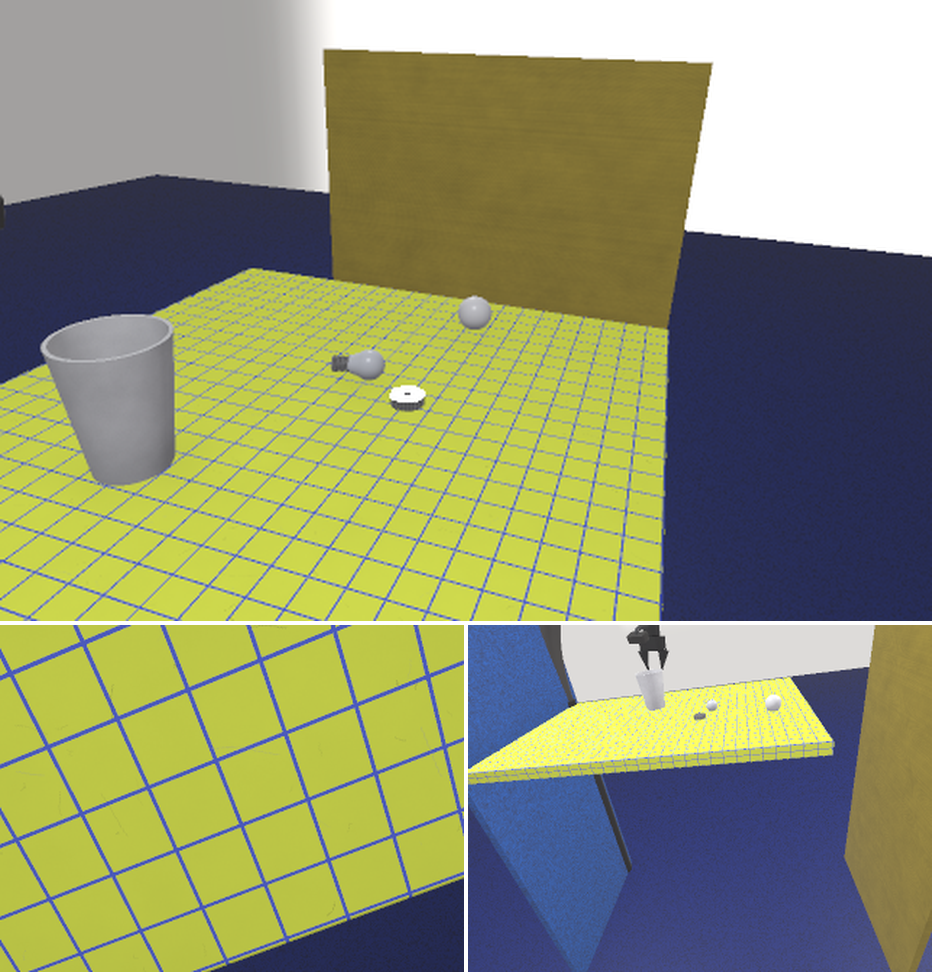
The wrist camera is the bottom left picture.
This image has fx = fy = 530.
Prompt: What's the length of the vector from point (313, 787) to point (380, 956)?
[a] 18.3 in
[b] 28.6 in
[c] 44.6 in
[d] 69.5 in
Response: c

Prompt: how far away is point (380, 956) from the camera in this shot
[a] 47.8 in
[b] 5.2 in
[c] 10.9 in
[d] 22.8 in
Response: a

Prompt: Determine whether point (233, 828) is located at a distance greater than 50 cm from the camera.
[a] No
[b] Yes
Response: a

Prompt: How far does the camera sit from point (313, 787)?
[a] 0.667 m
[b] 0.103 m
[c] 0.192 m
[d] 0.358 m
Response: c

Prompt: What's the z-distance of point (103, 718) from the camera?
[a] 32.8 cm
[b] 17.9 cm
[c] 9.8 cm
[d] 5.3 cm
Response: b

